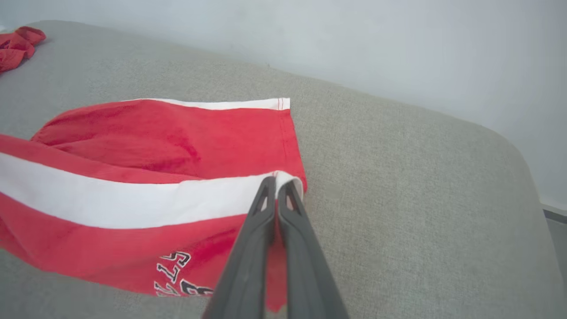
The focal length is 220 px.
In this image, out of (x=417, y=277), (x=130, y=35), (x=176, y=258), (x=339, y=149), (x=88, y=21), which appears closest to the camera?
(x=176, y=258)

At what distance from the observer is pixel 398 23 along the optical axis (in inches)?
14.97

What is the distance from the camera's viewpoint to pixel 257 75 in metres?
0.364

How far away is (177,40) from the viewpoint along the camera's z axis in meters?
0.548

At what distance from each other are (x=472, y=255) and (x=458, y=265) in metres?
0.024

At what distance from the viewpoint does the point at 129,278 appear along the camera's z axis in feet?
0.513

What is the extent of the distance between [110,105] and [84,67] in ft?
0.505

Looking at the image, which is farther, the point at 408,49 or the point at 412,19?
the point at 408,49

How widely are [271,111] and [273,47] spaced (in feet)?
0.903

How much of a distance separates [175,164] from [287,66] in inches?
15.45

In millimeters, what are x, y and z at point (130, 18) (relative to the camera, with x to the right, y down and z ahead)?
(-400, -408, 539)

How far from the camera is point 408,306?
198 millimetres

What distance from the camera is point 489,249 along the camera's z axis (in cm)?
23.3

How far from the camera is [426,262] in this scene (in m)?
0.219

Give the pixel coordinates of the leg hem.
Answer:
(279,179)

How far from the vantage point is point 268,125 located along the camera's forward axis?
292 mm

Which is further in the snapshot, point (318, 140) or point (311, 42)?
point (311, 42)

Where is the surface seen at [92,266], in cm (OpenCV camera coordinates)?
(-14.6, 7.0, 15.8)
